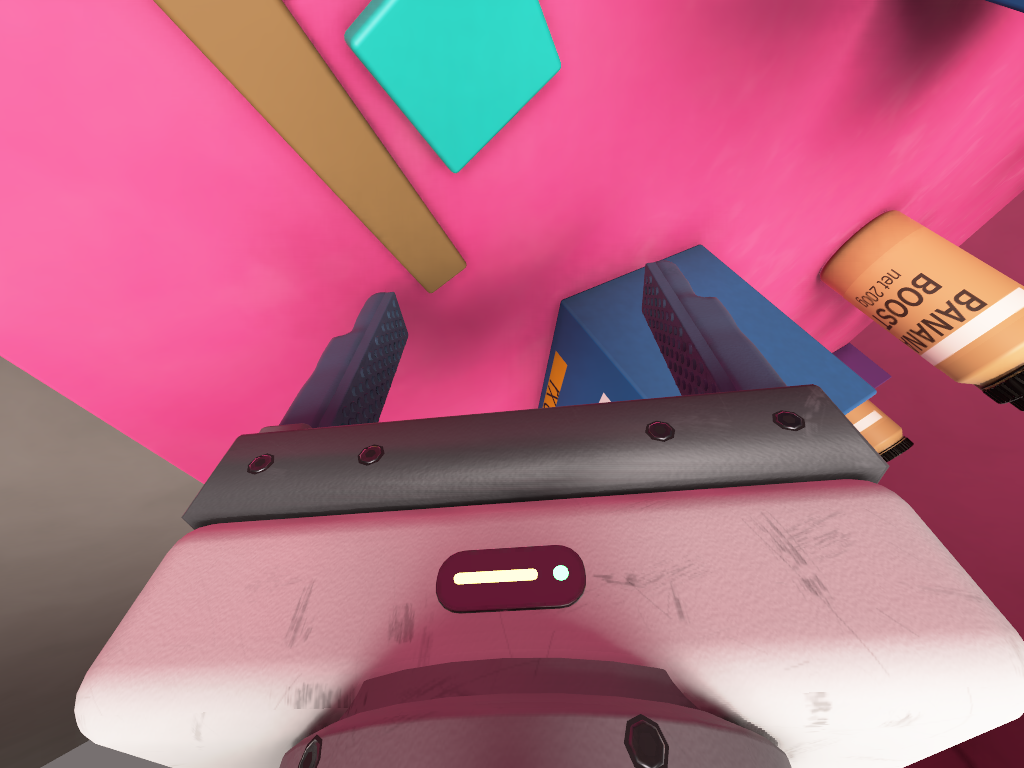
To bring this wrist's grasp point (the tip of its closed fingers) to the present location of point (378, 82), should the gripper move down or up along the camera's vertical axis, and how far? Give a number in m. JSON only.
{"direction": "up", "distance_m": 0.052}

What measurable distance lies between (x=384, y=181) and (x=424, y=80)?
0.107 ft

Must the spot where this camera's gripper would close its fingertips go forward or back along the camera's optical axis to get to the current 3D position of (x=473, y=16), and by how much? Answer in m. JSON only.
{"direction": "back", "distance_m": 0.045}

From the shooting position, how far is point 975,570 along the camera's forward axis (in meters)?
1.753

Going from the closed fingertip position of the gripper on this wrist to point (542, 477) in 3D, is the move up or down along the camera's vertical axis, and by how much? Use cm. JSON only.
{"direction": "down", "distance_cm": 4.6}

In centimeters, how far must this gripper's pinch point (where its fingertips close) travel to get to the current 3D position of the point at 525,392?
17.6

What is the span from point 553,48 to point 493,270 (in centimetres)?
9.3

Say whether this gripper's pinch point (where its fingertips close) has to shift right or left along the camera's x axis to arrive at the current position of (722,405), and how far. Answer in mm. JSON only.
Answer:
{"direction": "right", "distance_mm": 34}

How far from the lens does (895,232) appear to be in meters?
0.435

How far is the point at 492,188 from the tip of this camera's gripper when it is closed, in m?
0.050

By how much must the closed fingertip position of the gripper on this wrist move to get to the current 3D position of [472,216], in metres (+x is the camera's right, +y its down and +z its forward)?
(-0.020, -0.038, 0.016)

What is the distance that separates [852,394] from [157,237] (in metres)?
0.313

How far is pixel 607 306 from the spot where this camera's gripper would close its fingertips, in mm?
111

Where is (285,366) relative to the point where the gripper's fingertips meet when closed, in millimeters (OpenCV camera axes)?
(-103, 24, 25)

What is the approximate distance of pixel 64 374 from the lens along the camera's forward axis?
0.139 meters

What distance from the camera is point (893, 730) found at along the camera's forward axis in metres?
0.045

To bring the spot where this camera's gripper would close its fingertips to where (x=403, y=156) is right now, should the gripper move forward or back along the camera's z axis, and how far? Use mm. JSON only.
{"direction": "back", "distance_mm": 18}

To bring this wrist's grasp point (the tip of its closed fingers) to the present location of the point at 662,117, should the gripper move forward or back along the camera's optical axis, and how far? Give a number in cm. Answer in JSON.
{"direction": "forward", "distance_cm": 2.9}

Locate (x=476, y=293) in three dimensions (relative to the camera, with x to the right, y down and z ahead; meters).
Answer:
(-0.018, -0.046, 0.214)

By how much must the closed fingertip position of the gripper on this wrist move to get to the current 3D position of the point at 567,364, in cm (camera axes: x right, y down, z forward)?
(3.4, 1.9, 12.3)
